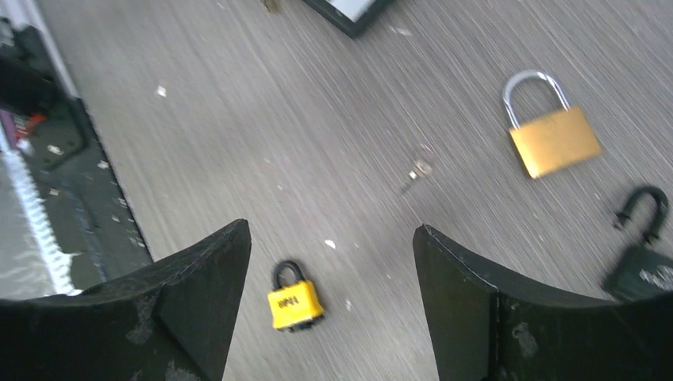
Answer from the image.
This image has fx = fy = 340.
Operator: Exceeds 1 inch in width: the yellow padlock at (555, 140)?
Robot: yes
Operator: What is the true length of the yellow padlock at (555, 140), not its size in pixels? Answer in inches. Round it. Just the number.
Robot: 4
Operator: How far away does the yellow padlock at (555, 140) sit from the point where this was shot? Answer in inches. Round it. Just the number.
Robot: 12
